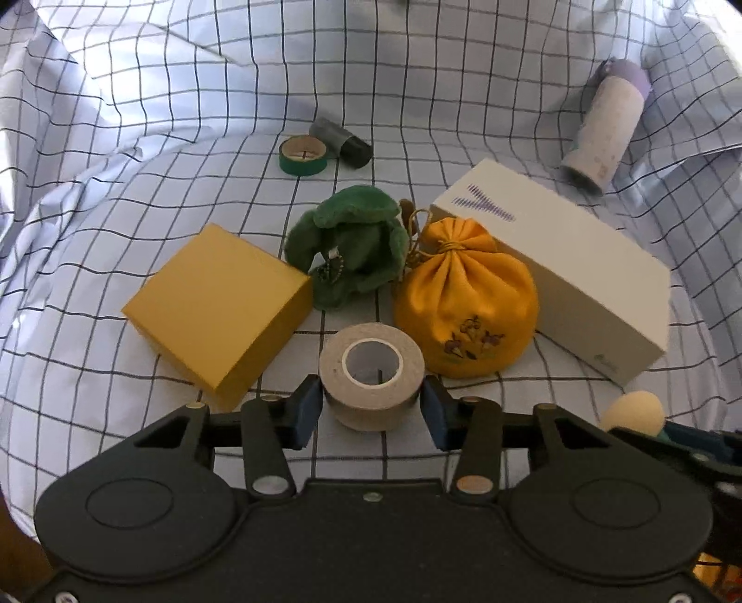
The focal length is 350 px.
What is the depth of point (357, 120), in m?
0.365
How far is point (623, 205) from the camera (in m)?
0.328
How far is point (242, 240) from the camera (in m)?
0.198
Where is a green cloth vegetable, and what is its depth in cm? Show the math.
Location: (356, 231)
Edge pixels: (323, 202), (376, 288)
Apparent span = sqrt((376 - 323)^2 + (288 - 202)^2) = 101 px
True span: about 5.5 cm
Distance from the camera = focal length * true span / apparent span = 350 * 5.5 / 101 = 19.1 cm
